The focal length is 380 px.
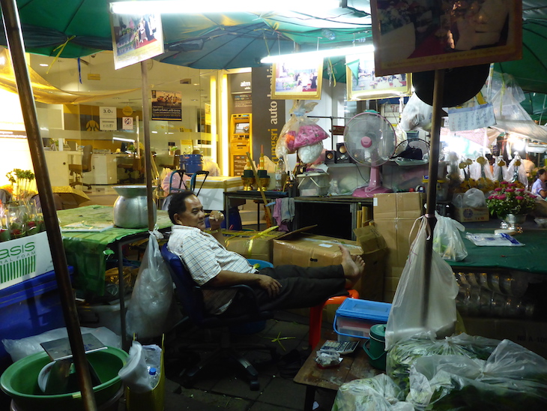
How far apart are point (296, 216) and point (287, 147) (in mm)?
955

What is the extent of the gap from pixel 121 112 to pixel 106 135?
3.48 ft

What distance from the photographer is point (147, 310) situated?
2.56 m

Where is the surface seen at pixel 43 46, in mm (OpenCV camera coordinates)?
(-2417, -1662, 3992)

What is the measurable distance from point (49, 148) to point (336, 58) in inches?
364

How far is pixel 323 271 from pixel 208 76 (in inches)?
345

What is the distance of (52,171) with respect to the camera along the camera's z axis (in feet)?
33.5

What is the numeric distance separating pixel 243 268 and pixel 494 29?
2.03 meters

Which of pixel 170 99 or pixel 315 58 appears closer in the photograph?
pixel 315 58

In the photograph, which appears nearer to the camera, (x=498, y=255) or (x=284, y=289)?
(x=498, y=255)

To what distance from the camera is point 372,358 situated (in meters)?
1.86

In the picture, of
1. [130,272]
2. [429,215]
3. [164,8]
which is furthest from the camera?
[130,272]

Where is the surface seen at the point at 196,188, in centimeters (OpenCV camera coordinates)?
(-112, -24, 553)

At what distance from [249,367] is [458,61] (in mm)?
2157

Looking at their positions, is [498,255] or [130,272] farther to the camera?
[130,272]

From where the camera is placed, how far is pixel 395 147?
4113mm

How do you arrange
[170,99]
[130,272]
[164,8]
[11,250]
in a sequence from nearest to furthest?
[11,250] → [164,8] → [130,272] → [170,99]

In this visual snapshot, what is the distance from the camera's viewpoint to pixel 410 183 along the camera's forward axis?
444 cm

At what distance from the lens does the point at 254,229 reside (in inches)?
285

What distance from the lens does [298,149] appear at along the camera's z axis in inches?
198

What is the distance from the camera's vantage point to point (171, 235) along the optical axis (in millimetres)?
2613

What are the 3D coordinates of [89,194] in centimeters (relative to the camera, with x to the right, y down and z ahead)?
(-562, -33, 1162)

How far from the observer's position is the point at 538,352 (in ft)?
6.93
